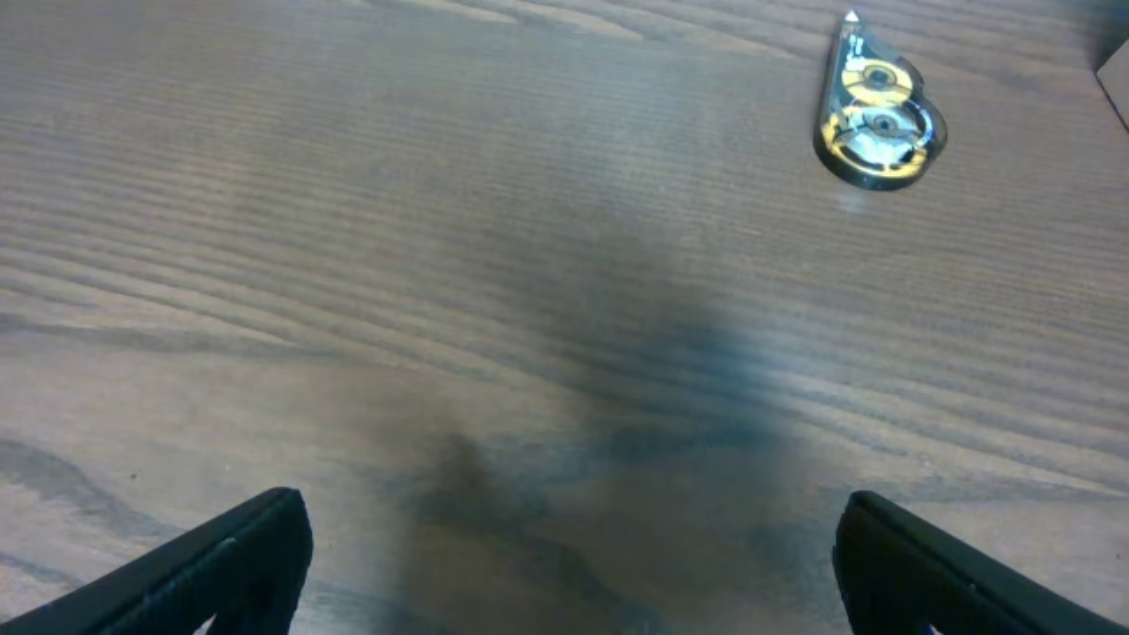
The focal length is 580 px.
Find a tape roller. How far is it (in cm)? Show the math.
Position in the image: (879, 126)
Endpoints: (828, 78), (927, 168)
Apparent size = √((927 − 828)² + (168 − 78)²) = 134 px
Actual size ≈ 5.6 cm
Distance = focal length × actual size / apparent size = 580 × 5.6 / 134 = 24.2 cm
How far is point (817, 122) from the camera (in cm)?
23.8
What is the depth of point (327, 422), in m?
0.183
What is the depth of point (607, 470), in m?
0.176
